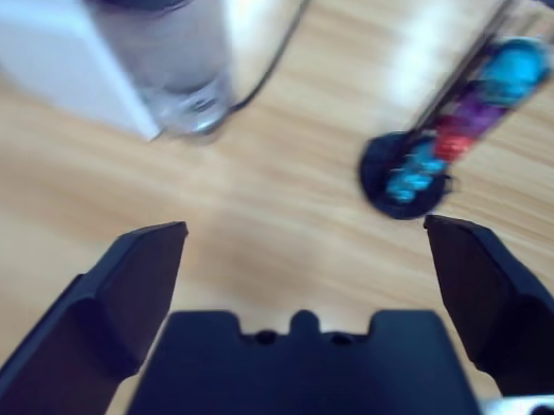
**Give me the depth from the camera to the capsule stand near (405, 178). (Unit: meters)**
The z-distance from the camera to the capsule stand near (405, 178) is 0.302 m.

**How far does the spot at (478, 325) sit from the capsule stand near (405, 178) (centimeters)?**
A string stretched from the capsule stand near (405, 178) to the spot at (478, 325) would measure 24.2 cm.

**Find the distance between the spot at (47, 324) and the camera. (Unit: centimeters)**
In this image, the depth of the spot at (47, 324) is roughly 6.7 cm.

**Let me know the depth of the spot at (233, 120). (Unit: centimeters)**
The spot at (233, 120) is at a depth of 39.0 cm.

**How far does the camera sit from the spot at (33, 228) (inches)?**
From the viewpoint of this photo, the spot at (33, 228) is 13.7 in away.

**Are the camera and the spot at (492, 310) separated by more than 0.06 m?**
Yes.

